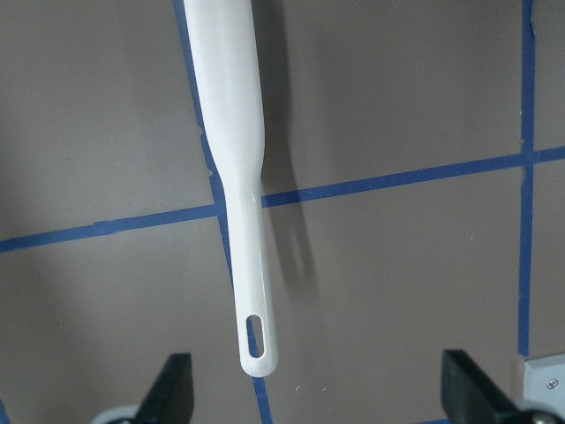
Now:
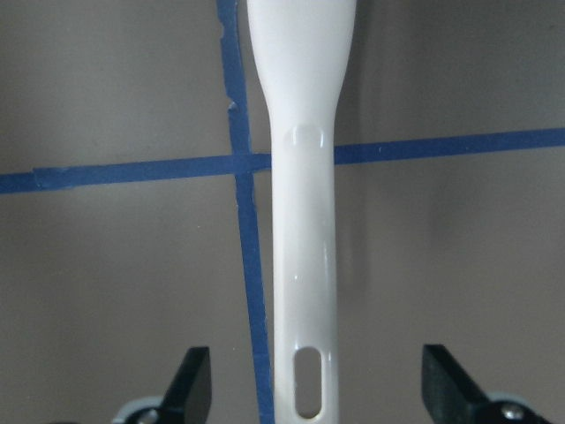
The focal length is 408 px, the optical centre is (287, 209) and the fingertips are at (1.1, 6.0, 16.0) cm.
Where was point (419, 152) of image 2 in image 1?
[337, 192]
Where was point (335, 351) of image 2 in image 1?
[270, 317]
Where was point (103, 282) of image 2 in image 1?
[140, 292]
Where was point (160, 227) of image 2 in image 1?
[173, 254]
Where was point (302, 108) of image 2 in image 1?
[239, 181]
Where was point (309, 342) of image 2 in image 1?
[253, 312]
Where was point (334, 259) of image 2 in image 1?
[266, 264]
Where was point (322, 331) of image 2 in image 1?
[261, 305]
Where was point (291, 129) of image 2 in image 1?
[235, 193]
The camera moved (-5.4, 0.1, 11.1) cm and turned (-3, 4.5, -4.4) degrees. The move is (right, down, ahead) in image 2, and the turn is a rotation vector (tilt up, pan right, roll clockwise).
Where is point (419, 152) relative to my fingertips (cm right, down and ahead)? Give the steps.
In image 1: (337, 192)
Lens distortion: small
Corrected for the turn = (337, 192) rotated by (3, -4.5, 4.4) degrees = (307, 173)
Parallax in x = 307 - 419 = -112 px
Pixels from centre = 307 - 287 = 20 px
Depth = (focal length * move right - pixels from centre * move ahead) / parallax = (408 * (-5.4) - 20 * 11.1) / (-112) = (-2203.2 - 222) / (-112) = -2425.2 / (-112) = 21.7 cm
Right of the camera = (x - centre x) * depth / focal length = (419 - 287) * 21.7 / 408 = 7.0 cm
Down from the camera = (y - centre y) * depth / focal length = (152 - 209) * 21.7 / 408 = -3.0 cm
From the fingertips = (right, down, depth) - fingertips = (7.0, -3.0, 21.7) - (1.1, 6.0, 16.0) = (5.9, -9.0, 5.7) cm
Between the fingers? no
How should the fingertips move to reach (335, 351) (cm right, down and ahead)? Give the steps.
In image 1: (270, 317)
Lens distortion: small
Corrected for the turn = (270, 317) rotated by (3, -4.5, 4.4) degrees = (231, 292)
Parallax in x = 231 - 335 = -104 px
Pixels from centre = 231 - 287 = -56 px
Depth = (focal length * move right - pixels from centre * move ahead) / parallax = (408 * (-5.4) - (-56) * 11.1) / (-104) = (-2203.2 - (-621.6)) / (-104) = -1581.6 / (-104) = 15.2 cm
Right of the camera = (x - centre x) * depth / focal length = (335 - 287) * 15.2 / 408 = 1.8 cm
Down from the camera = (y - centre y) * depth / focal length = (351 - 209) * 15.2 / 408 = 5.3 cm
From the fingertips = (right, down, depth) - fingertips = (1.8, 5.3, 15.2) - (1.1, 6.0, 16.0) = (0.7, -0.7, -0.8) cm
Between the fingers? yes
